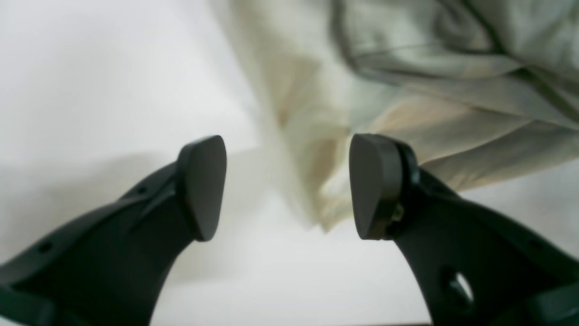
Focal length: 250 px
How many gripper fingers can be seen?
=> Two
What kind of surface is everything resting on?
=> A plain white surface
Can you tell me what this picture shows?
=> Two black gripper fingers are poised over a rumpled, greyish piece of fabric lying on a plain white surface.
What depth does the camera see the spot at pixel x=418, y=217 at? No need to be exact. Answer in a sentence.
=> The camera is 0.08 m from the spot at pixel x=418, y=217.
